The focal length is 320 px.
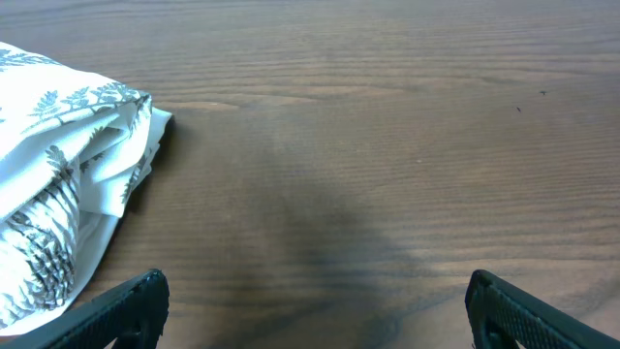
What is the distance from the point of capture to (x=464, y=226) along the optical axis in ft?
0.716

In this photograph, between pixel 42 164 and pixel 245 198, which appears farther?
pixel 245 198

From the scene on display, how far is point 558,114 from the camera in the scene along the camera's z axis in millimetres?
278

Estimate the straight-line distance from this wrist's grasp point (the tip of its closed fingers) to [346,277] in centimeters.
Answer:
11.2

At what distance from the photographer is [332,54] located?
34.0cm

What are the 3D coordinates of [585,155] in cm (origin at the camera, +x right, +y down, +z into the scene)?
(22.0, -1.6, 25.1)

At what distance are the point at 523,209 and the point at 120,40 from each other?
0.447 m

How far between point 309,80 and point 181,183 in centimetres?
15.7

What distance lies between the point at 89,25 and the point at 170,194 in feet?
1.007

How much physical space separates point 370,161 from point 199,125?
0.155m

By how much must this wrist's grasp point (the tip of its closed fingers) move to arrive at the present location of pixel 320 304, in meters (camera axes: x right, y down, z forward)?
(0.006, 0.045, 0.096)

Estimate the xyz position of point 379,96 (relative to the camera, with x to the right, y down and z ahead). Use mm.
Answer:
(64, -75, 299)

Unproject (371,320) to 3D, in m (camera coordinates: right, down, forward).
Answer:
(0.035, 0.086, 0.185)

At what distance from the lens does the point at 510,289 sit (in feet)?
0.259

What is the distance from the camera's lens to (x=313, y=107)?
292mm

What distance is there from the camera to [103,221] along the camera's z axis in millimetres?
199

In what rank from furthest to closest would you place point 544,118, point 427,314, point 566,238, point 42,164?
point 544,118 → point 566,238 → point 427,314 → point 42,164

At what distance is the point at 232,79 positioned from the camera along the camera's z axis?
0.319 meters

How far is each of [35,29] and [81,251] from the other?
36.8 centimetres

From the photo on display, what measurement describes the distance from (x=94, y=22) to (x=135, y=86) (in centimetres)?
16.3

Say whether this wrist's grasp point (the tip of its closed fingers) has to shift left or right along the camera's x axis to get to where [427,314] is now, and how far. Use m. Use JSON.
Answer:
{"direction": "right", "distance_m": 0.070}

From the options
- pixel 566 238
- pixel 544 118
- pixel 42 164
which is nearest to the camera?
pixel 42 164

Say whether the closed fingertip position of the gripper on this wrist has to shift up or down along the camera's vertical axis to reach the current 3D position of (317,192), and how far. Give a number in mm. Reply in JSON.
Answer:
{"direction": "up", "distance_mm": 21}

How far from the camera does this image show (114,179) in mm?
198

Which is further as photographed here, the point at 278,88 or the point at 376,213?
the point at 278,88

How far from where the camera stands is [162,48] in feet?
1.170

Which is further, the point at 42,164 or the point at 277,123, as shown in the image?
the point at 277,123
